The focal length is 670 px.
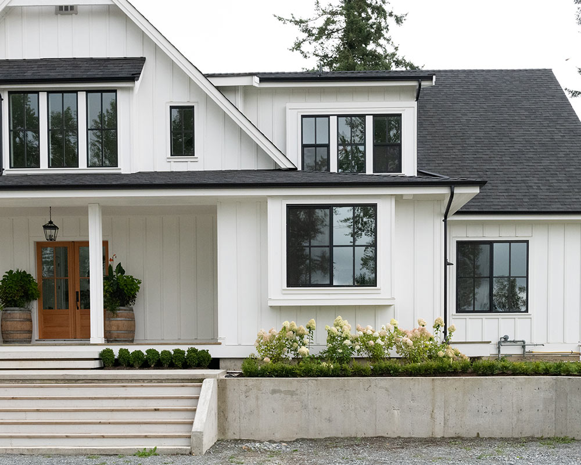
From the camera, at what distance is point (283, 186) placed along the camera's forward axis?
11336 mm

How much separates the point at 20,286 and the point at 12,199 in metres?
2.29

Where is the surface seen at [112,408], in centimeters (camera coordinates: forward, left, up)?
(965, 257, -254)

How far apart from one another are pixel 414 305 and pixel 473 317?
274 centimetres

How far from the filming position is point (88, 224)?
1427 cm

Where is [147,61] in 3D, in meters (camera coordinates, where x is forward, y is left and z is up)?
(13.23, 2.84, 3.38)

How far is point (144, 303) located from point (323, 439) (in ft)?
18.8

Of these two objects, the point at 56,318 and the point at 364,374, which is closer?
the point at 364,374

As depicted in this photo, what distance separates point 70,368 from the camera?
11422 mm

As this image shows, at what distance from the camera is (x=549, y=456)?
8562 mm

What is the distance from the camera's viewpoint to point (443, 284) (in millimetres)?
12375

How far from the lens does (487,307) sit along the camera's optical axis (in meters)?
14.3

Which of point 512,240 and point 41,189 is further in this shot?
point 512,240

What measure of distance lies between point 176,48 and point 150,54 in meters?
0.69

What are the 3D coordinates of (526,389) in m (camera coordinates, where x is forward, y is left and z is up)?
(9.79, -3.45, -2.30)

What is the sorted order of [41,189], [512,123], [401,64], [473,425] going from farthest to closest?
[401,64] > [512,123] > [41,189] > [473,425]

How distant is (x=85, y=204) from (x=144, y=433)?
15.8 ft

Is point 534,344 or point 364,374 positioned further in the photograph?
point 534,344

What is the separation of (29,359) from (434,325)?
703 cm

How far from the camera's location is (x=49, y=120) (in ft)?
42.1

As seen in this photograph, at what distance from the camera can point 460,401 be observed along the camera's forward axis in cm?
977

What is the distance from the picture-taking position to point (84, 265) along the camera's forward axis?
560 inches

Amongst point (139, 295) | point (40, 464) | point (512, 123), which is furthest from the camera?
point (512, 123)
